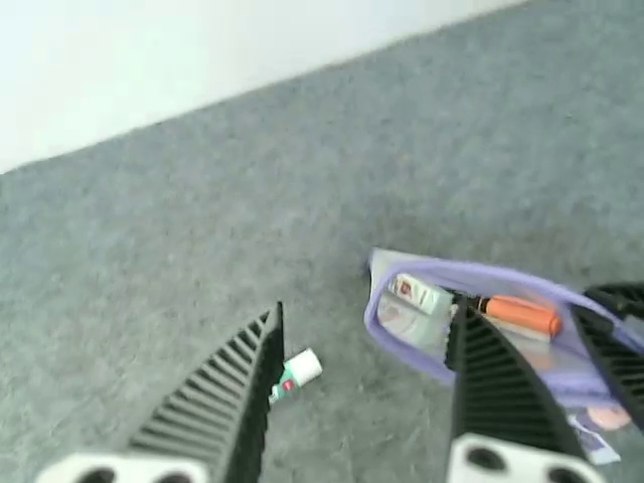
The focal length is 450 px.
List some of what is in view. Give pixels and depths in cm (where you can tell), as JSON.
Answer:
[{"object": "orange marker", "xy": [518, 315]}, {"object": "pouch", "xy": [523, 352]}, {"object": "glue stick", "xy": [297, 371], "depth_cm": 33.5}]

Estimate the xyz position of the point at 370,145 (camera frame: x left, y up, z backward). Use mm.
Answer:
(-49, 95, -446)

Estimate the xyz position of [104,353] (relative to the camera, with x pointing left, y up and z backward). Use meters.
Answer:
(0.169, -0.087, -0.358)

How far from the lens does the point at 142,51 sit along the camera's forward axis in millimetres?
396

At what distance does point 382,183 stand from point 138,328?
0.809 feet

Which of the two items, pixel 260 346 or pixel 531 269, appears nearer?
pixel 260 346

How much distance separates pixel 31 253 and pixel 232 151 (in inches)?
7.83

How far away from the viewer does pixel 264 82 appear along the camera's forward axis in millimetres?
478

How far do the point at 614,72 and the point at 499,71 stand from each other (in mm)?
120

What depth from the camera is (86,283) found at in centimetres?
38.5

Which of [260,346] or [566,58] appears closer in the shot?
[260,346]

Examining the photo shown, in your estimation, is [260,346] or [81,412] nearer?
[260,346]

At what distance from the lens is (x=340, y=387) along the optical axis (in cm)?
34.4

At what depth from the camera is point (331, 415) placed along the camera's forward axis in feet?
1.099

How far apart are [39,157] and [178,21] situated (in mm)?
190

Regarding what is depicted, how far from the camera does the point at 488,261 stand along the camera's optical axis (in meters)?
0.390

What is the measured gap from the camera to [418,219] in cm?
40.8

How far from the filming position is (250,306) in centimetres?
37.4
